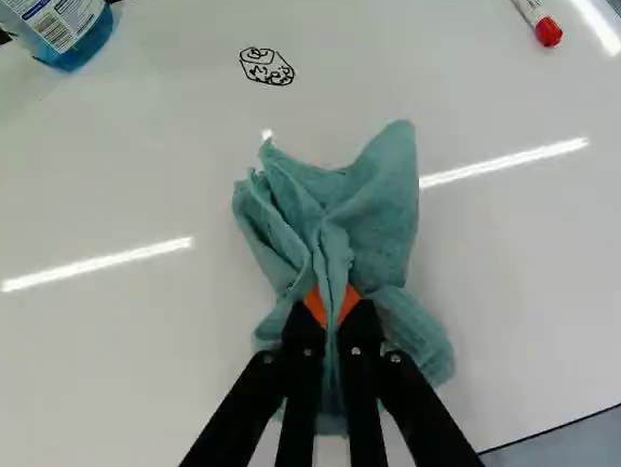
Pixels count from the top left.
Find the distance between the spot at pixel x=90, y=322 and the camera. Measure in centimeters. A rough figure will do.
24 centimeters, roughly.
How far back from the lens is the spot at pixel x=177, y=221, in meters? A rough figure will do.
Approximately 0.26 meters.
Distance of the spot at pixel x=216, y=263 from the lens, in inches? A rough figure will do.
Depth: 9 inches.
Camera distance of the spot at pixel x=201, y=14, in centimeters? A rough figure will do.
Approximately 35 centimeters.
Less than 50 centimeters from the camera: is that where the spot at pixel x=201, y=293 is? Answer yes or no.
Yes
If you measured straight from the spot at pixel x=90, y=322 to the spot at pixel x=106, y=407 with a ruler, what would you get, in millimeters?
~74 millimeters
